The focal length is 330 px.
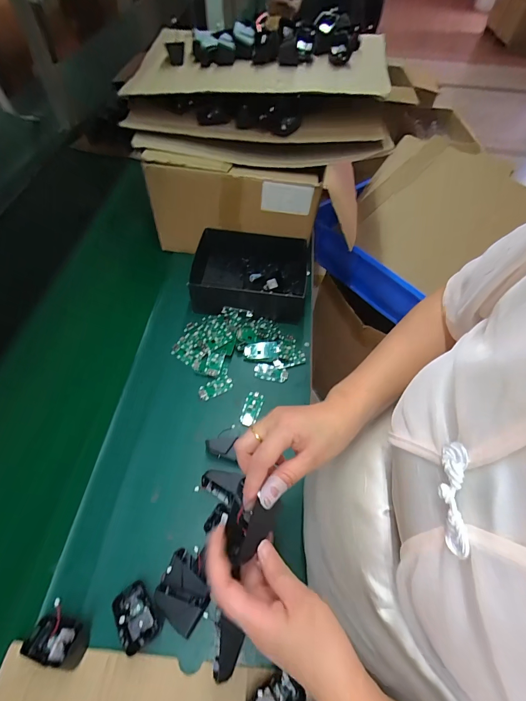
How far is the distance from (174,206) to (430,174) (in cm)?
84.6

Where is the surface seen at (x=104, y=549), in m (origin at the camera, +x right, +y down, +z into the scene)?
(-0.221, 0.278, 0.455)

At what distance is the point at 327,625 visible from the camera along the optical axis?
24.0cm

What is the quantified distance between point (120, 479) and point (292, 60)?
92.0 cm

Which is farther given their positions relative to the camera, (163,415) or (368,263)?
(368,263)

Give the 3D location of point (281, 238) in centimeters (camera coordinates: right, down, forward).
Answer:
(4.3, -25.8, 74.7)

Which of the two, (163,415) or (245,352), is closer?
(163,415)

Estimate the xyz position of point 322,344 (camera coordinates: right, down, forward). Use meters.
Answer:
(0.194, -0.019, 1.056)

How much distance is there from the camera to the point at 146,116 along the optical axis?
679 mm

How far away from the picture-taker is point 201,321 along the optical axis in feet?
2.28

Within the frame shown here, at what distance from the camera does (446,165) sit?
104.7 cm

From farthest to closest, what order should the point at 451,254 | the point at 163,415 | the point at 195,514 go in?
the point at 451,254 > the point at 163,415 > the point at 195,514

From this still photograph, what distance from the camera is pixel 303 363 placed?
0.65 metres

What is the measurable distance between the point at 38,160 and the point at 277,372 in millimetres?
1167

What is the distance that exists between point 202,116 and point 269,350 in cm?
52.4

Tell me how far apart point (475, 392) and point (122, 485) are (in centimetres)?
49.7

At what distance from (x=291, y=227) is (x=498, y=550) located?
0.67 m

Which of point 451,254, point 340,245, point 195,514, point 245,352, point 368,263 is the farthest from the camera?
point 451,254

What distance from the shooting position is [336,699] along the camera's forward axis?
0.22 meters

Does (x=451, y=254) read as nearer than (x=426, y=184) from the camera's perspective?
No

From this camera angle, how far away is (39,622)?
411 mm

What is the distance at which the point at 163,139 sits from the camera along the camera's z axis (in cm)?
67.4

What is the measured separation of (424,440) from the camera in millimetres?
233
